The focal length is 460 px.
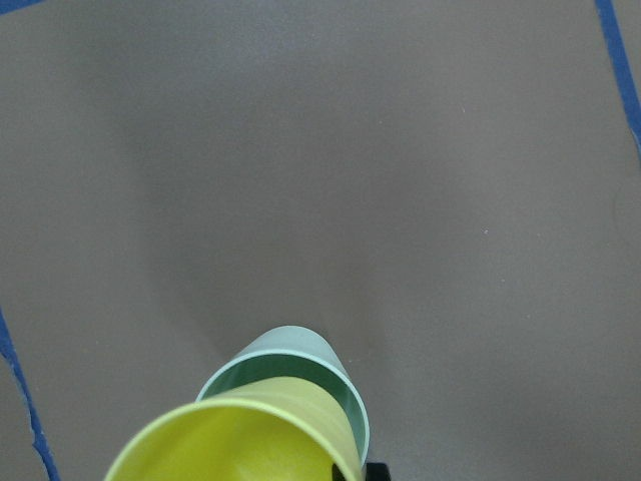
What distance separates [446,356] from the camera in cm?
28.6

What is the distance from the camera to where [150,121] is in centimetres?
27.8

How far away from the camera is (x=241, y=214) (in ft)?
0.923

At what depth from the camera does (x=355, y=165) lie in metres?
0.280

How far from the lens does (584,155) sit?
28.1 cm

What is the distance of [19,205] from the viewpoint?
0.918 ft

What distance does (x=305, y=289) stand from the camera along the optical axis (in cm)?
28.4

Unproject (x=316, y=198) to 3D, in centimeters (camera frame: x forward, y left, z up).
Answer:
(28.1, 0.2, 2.4)

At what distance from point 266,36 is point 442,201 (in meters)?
0.145

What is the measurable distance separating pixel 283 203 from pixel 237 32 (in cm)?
10.5

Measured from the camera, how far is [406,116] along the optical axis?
279 millimetres

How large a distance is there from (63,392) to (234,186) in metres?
0.166

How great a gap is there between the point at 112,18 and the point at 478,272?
26.8 cm

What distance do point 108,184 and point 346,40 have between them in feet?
0.549

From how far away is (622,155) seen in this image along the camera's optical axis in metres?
0.281

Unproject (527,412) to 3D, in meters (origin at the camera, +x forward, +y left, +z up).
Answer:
(0.288, -0.129, -0.108)

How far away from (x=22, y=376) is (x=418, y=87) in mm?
301

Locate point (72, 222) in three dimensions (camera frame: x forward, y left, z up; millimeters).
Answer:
(281, 151, 10)
